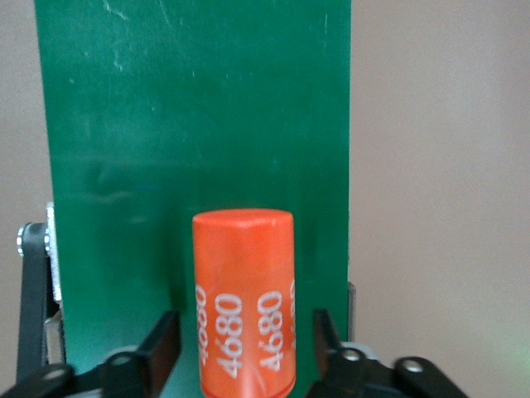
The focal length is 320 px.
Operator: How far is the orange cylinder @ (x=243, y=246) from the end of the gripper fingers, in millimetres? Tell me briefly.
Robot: The orange cylinder @ (x=243, y=246) sits 63 mm from the gripper's fingertips.
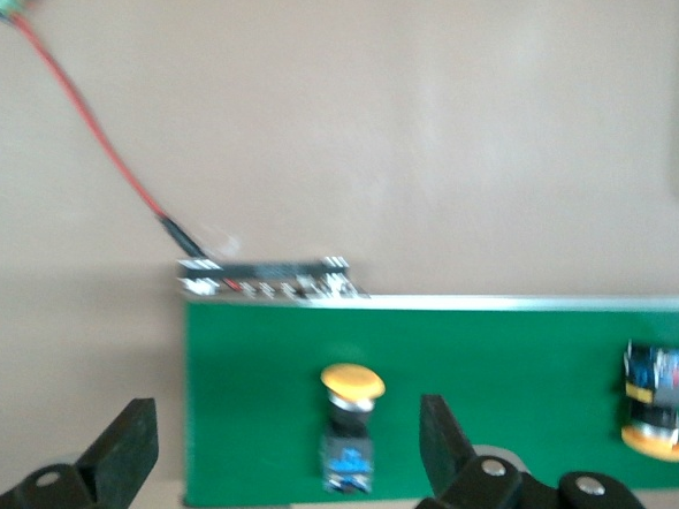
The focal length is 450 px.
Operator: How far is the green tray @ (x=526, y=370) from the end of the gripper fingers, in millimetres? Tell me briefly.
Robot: The green tray @ (x=526, y=370) sits 243 mm from the gripper's fingertips.
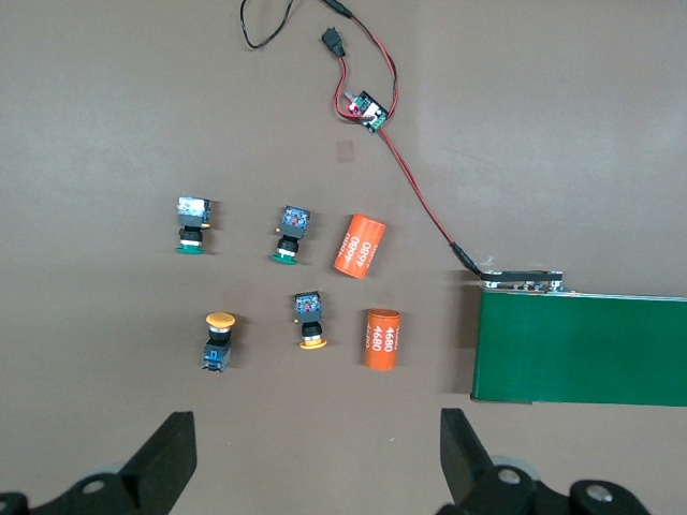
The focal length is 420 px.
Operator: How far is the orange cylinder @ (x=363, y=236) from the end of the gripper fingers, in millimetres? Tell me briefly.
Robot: The orange cylinder @ (x=363, y=236) sits 408 mm from the gripper's fingertips.
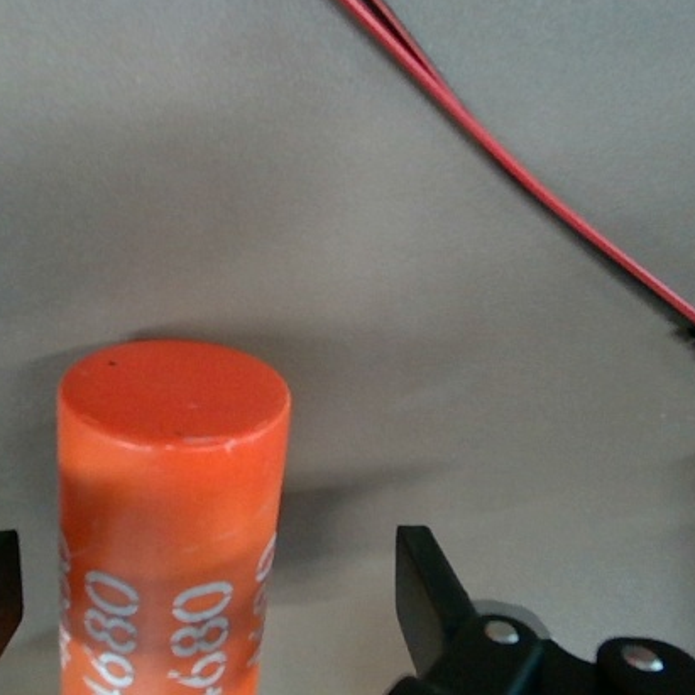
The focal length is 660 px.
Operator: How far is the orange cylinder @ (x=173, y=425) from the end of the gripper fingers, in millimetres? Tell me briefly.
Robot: The orange cylinder @ (x=173, y=425) sits 63 mm from the gripper's fingertips.
